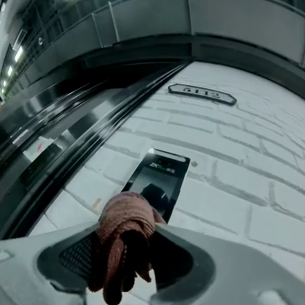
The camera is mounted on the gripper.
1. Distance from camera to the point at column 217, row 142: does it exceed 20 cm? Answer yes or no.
yes
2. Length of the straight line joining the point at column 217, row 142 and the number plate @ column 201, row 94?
26.2 cm
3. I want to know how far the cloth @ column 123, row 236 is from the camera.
6.7 cm
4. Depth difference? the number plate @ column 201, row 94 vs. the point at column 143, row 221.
34.5 cm
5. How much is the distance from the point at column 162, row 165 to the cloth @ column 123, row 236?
12.1 cm
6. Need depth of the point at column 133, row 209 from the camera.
7.9 cm
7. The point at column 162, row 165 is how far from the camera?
17.6 cm
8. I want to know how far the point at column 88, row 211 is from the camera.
14.6 cm
